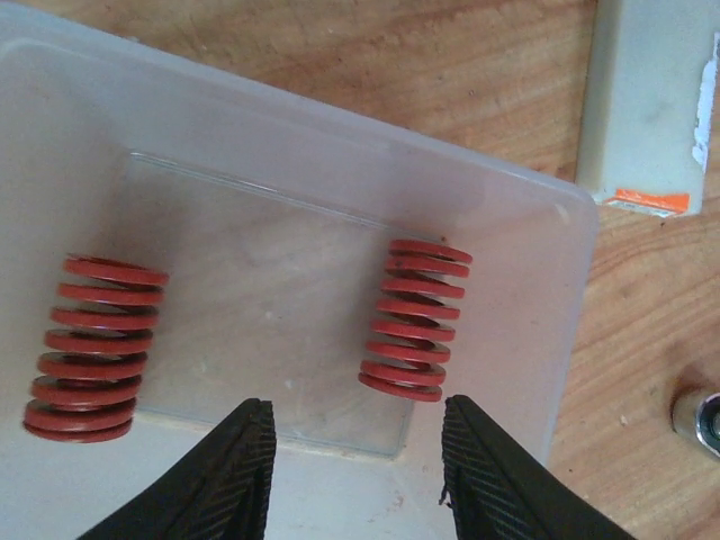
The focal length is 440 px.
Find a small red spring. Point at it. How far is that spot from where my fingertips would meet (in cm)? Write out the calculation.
Where the fingertips would meet: at (360, 418), depth ≈ 9.6 cm
Small red spring: at (83, 404), depth ≈ 12.2 cm
Ahead = object depth − fingertip depth = 12.2 − 9.6 = 2.6 cm
Right of the fingertips ≈ -7.8 cm
Down from the fingertips ≈ 0.6 cm
Total distance = √(ahead² + right² + down²) = √(2.6² + (-7.8)² + 0.6²) = 8.2 cm
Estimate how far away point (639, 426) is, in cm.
19.4
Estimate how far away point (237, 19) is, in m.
0.163
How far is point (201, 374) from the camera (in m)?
0.159
